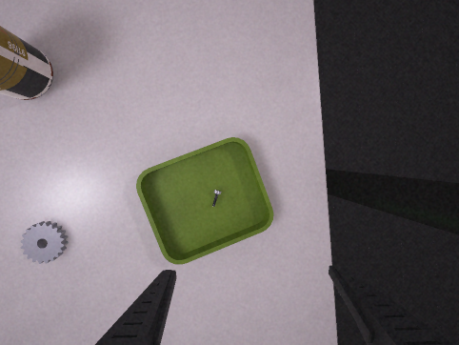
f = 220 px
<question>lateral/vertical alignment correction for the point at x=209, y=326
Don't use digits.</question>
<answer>Left thirty-one millimetres, down two hundred thirty-two millimetres.</answer>
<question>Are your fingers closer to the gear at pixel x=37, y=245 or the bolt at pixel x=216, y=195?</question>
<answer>The bolt.</answer>
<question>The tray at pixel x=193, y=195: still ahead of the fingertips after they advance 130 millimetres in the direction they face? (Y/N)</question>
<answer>Y.</answer>
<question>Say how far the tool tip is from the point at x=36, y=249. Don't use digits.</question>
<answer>Three hundred nine millimetres.</answer>
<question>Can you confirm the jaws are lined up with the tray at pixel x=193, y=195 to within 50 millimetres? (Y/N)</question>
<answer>N.</answer>
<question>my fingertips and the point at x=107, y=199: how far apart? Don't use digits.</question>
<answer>Two hundred fifty-three millimetres.</answer>
